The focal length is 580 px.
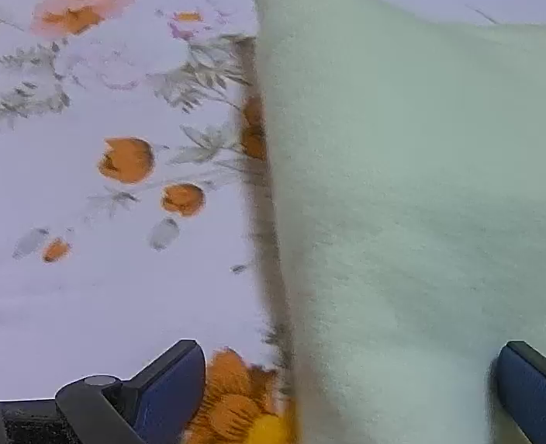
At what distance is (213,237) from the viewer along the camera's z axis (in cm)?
19.0

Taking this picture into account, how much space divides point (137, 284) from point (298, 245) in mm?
61

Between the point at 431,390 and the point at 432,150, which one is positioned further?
the point at 432,150

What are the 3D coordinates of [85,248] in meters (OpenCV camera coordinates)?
(-0.061, 0.008, 0.183)

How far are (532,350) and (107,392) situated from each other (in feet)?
0.29

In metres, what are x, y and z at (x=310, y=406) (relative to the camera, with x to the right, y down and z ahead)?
(0.007, 0.039, 0.120)

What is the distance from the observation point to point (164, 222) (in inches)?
7.62

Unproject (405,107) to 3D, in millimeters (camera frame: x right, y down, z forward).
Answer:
(37, -32, 160)

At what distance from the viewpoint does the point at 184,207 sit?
199 millimetres

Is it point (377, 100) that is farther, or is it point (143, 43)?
point (143, 43)

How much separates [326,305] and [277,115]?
0.206ft

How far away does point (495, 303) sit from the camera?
0.438ft

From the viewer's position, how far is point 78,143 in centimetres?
21.6

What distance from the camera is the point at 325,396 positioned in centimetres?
11.7

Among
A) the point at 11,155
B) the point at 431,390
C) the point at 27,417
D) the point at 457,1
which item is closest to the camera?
the point at 27,417

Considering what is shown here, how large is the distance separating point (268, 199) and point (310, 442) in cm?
10.3

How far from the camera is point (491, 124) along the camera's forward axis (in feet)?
0.55

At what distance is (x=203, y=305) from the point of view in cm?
17.0

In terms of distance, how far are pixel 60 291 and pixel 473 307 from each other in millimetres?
119

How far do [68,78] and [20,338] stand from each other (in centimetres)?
12.6

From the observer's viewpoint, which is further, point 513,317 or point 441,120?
point 441,120

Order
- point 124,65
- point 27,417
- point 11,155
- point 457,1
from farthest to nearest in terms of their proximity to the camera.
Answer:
1. point 457,1
2. point 124,65
3. point 11,155
4. point 27,417

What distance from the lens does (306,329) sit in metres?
0.13
